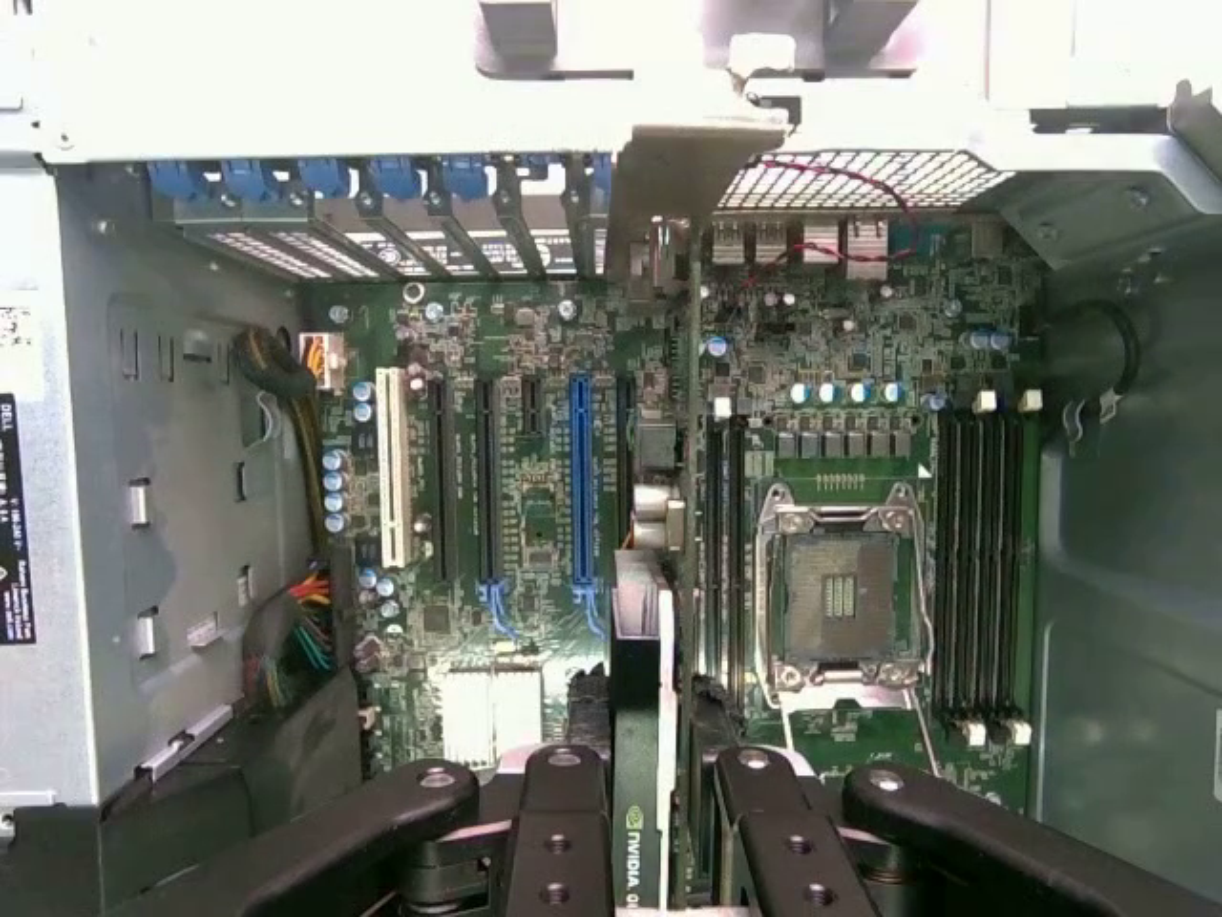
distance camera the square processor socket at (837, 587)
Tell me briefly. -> The depth of the square processor socket at (837, 587) is 0.339 meters.
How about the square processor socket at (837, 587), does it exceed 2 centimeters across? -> yes
